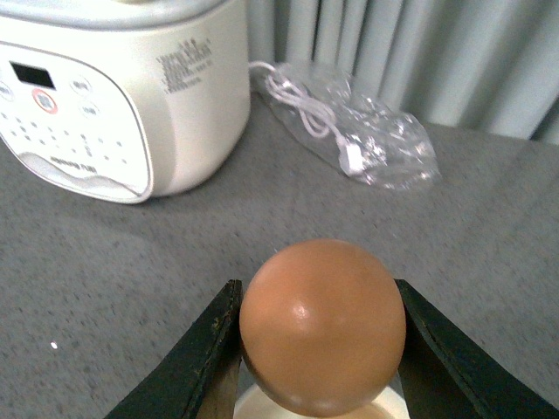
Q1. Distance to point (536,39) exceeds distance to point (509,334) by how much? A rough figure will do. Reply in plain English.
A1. Relative to point (509,334), point (536,39) is further back by 0.14 m.

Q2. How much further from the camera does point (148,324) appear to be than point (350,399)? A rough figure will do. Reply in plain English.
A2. Along the viewing axis, point (148,324) lies beyond point (350,399) by 0.19 m.

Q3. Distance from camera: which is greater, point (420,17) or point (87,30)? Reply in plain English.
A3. Of point (420,17) and point (87,30), the camera is farther from point (420,17).

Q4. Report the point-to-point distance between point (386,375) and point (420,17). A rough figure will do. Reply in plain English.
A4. The 3D distance between point (386,375) and point (420,17) comes to 0.43 m.

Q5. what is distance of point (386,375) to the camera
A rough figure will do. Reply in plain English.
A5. Seen from the camera, point (386,375) lies at a depth of 0.08 m.

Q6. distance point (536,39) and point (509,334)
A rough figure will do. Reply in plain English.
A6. Straight-line distance, point (536,39) to point (509,334): 0.36 m.

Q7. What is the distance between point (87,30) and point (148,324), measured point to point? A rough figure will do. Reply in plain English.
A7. Point (87,30) and point (148,324) are 0.21 m apart.

